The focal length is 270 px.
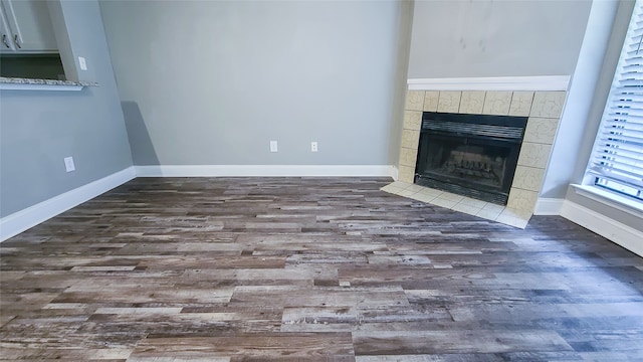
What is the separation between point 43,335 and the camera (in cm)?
116

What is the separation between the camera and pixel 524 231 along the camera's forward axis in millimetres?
2043

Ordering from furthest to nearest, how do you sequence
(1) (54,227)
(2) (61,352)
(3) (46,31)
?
(3) (46,31) > (1) (54,227) > (2) (61,352)

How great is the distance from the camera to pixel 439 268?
1.61 meters

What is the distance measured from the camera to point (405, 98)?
297 centimetres

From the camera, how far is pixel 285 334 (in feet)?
3.84

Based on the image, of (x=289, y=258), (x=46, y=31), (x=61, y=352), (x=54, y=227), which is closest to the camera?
(x=61, y=352)

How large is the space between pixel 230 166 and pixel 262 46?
4.59ft

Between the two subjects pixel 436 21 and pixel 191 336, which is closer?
pixel 191 336

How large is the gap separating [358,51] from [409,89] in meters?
0.69

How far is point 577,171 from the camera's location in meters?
2.19

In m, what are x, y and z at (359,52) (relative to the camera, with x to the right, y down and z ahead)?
(0.41, -1.39, 2.93)

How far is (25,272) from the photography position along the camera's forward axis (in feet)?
5.17

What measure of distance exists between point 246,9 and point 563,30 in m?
2.73

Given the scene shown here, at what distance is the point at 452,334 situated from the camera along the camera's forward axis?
3.86 feet

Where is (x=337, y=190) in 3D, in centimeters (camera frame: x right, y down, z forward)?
(17, 10, 287)

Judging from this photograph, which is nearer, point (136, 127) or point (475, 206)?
point (475, 206)

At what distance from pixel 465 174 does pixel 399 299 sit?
1.83 meters

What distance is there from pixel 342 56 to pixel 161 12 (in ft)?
6.25

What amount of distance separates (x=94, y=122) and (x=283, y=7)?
87.0 inches

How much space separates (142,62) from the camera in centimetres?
290

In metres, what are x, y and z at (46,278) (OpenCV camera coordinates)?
(-1.54, 0.55, 1.52)
